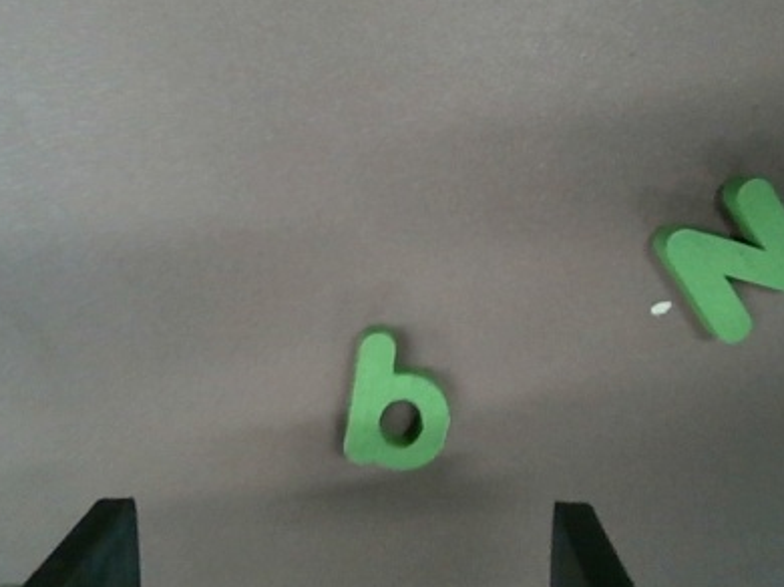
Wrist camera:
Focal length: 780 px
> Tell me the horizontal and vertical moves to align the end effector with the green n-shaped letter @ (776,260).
10.2 cm to the right and 6.0 cm up, roughly.
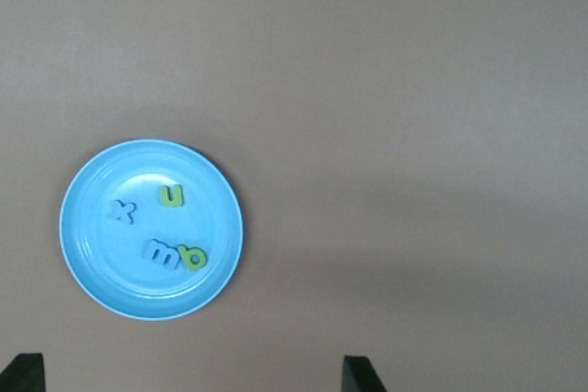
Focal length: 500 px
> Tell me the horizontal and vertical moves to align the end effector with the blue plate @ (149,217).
7.4 cm to the left and 0.1 cm up, roughly.
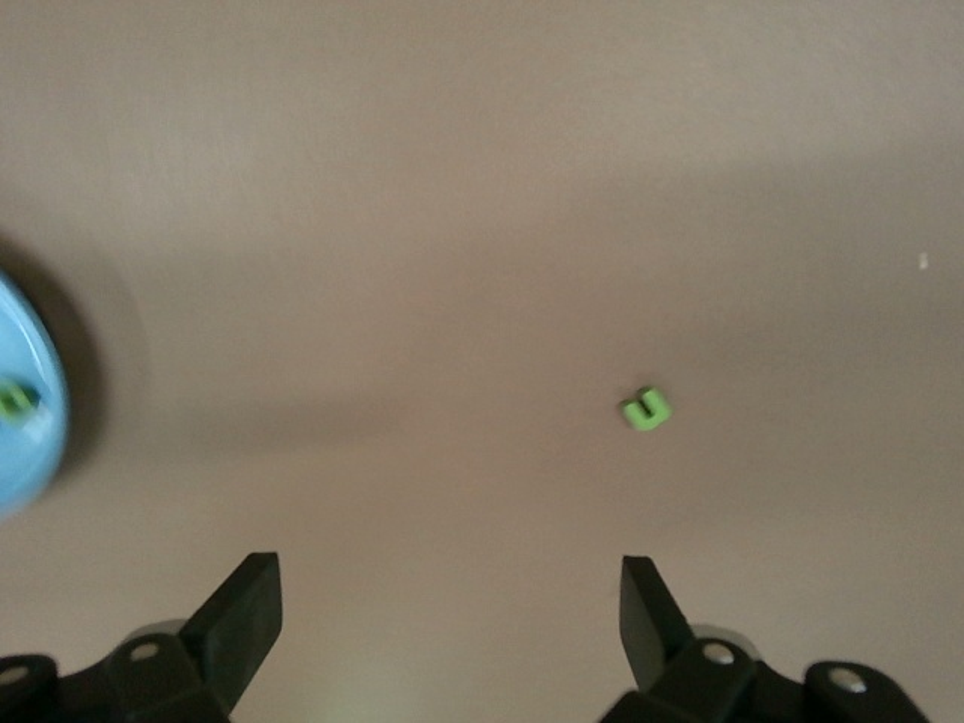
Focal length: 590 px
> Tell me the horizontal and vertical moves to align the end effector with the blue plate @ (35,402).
27.3 cm to the left and 2.3 cm up, roughly.
